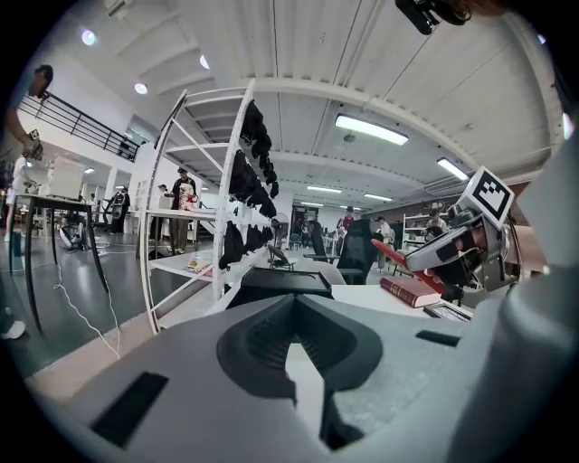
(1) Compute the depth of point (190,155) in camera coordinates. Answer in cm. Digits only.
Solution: 77
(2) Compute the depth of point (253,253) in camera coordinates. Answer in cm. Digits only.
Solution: 130
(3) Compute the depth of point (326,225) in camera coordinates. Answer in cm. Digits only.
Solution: 455
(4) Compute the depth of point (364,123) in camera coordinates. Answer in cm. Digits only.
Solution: 145
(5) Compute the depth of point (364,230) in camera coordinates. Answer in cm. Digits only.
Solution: 117
